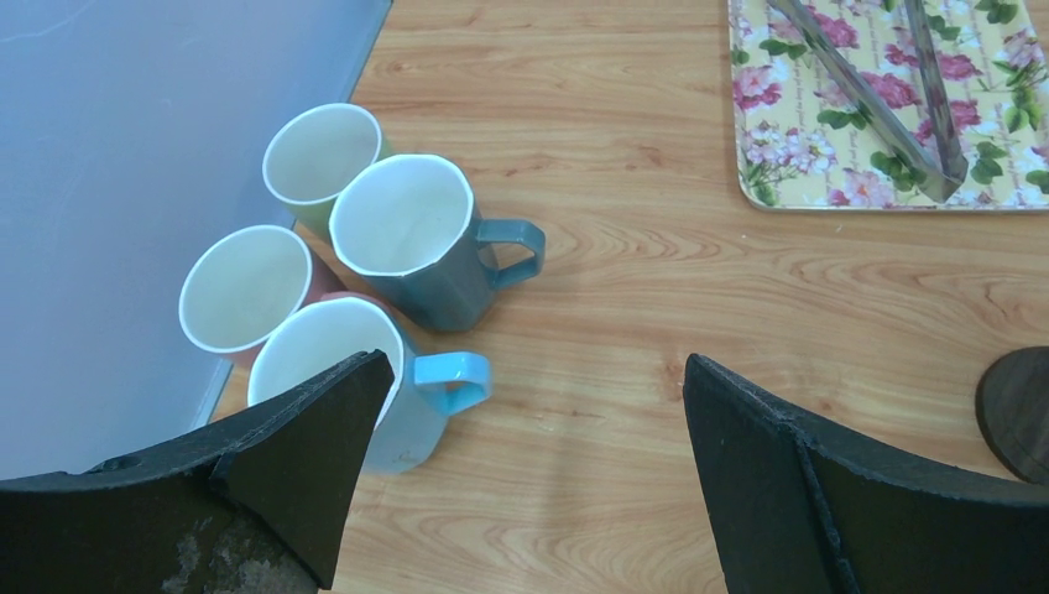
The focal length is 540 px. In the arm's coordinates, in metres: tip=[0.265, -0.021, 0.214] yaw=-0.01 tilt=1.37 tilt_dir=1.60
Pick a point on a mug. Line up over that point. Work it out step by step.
Mug: at (413, 238)
Where the gripper would land: (586, 480)
Offset right in the picture: about -0.103 m
Offset up in the picture: about 0.146 m
Picture right, in the arm's axes = (cos(yaw), sin(yaw)) = (cos(-0.01), sin(-0.01)) = (1.000, -0.010)
Picture up, in the arm's axes = (-sin(yaw), cos(yaw)) = (0.010, 1.000)
Move = offset right * picture right + offset up * picture up = -0.103 * (1.000, -0.010) + 0.146 * (0.010, 1.000) = (-0.102, 0.147) m
New position = tip + move = (0.265, -0.021) + (-0.102, 0.147) = (0.163, 0.126) m
Distance to move = sqrt((-0.102)^2 + 0.147^2) = 0.179 m
Lined up before moving (within 0.02 m)? 0.179 >= 0.02, so no
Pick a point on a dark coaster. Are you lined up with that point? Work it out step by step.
Dark coaster: at (1014, 383)
Where the gripper would land: (586, 480)
Offset right in the picture: about 0.252 m
Offset up in the picture: about 0.048 m
Picture right, in the arm's axes = (cos(yaw), sin(yaw)) = (cos(-0.01), sin(-0.01)) = (1.000, -0.010)
Picture up, in the arm's axes = (-sin(yaw), cos(yaw)) = (0.010, 1.000)
Move = offset right * picture right + offset up * picture up = 0.252 * (1.000, -0.010) + 0.048 * (0.010, 1.000) = (0.252, 0.045) m
New position = tip + move = (0.265, -0.021) + (0.252, 0.045) = (0.517, 0.024) m
Distance to move = sqrt(0.252^2 + 0.045^2) = 0.256 m
Lined up (within 0.02 m)? 0.256 >= 0.02, so no
